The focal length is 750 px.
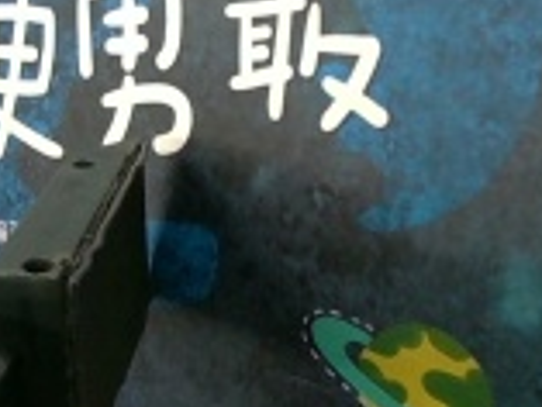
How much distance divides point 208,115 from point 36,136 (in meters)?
0.042

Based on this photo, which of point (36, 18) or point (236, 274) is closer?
point (236, 274)

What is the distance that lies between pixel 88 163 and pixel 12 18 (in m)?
0.046

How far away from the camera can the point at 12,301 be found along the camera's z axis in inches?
2.81

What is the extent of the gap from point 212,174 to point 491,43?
40 mm

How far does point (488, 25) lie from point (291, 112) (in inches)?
1.01

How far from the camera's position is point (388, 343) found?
9.2 centimetres

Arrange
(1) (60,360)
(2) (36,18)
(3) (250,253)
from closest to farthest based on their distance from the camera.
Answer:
(1) (60,360) < (3) (250,253) < (2) (36,18)

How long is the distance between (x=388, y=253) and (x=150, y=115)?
0.133 feet

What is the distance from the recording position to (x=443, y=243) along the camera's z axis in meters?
0.087

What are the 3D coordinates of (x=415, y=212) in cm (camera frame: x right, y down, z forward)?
(1.7, 0.1, 8.7)

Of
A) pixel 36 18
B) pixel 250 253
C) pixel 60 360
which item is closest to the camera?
pixel 60 360

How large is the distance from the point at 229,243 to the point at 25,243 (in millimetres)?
31

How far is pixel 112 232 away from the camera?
0.084 metres

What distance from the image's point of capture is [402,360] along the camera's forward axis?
3.59 inches

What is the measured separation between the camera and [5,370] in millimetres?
71

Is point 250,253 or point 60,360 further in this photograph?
point 250,253

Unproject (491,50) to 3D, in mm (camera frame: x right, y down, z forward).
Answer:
(24, -17, 80)

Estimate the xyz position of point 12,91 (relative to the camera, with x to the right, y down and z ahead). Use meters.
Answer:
(-0.046, -0.020, 0.131)

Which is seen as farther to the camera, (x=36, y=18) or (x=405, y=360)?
(x=36, y=18)

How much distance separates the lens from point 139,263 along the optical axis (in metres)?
0.098

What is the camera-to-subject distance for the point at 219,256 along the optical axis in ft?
0.335

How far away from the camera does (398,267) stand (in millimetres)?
90
